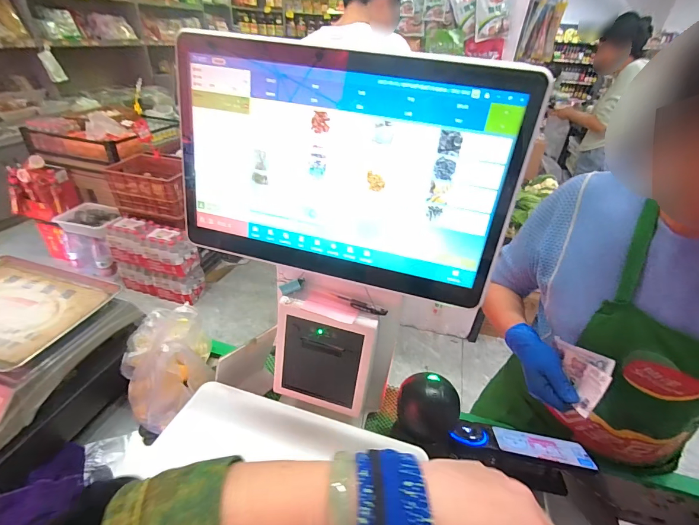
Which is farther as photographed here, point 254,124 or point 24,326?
point 24,326

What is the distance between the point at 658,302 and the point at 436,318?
5.505 feet

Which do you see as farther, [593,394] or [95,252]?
[95,252]

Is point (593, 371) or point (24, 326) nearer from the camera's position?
point (593, 371)

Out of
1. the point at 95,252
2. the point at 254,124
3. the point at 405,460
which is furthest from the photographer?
the point at 95,252

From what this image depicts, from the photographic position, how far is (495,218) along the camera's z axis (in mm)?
348

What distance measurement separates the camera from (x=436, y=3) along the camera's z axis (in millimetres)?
1911

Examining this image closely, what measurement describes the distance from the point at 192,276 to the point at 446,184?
2253mm

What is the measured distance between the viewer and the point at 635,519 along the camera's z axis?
0.75 m

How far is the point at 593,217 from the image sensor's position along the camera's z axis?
0.55 metres

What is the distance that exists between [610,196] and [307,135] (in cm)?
48.6

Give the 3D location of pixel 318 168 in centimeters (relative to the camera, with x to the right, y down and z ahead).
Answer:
(-3.4, -10.2, 37.7)

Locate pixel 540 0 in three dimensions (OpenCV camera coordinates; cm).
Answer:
(104.3, -142.5, 187.7)

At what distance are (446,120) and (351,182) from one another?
0.365ft

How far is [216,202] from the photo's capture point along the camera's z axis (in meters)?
0.43

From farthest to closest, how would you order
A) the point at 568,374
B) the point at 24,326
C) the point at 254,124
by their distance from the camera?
the point at 24,326 > the point at 568,374 > the point at 254,124

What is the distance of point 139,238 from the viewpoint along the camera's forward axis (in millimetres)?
2194

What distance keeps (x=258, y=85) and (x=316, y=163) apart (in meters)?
0.10

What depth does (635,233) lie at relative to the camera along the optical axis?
0.50m

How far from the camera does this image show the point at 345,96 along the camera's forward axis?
0.35 m

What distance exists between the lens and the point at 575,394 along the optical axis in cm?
47.1

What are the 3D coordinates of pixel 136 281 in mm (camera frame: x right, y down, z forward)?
(-1438, 128, 2363)

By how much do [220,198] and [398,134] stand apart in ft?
0.75
